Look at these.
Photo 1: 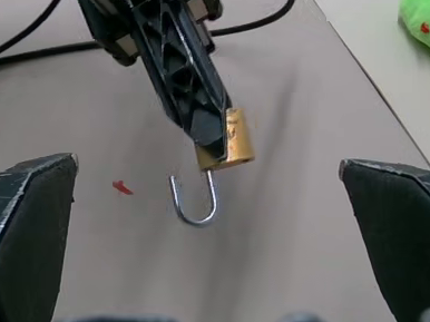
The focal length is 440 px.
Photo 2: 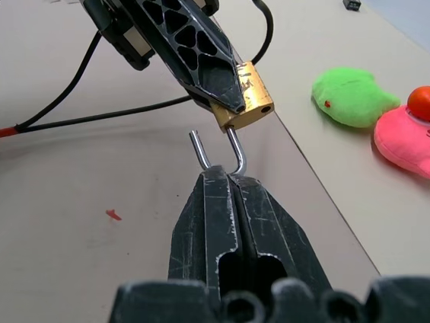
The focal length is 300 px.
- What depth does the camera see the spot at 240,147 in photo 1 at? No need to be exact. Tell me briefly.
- It's roughly 0.17 m from the lens.
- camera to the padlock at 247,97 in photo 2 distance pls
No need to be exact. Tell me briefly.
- Looks like 0.12 m.
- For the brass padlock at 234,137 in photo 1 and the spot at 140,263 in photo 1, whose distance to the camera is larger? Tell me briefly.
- the spot at 140,263 in photo 1
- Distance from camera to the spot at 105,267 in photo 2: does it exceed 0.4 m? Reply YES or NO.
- NO
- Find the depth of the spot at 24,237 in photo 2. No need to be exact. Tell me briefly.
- Roughly 0.23 m.
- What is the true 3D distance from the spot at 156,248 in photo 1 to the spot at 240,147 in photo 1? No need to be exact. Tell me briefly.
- They're about 0.12 m apart.
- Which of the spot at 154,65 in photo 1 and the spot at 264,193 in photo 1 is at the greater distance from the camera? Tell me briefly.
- The spot at 264,193 in photo 1 is deeper.
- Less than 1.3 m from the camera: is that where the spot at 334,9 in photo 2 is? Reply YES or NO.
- YES
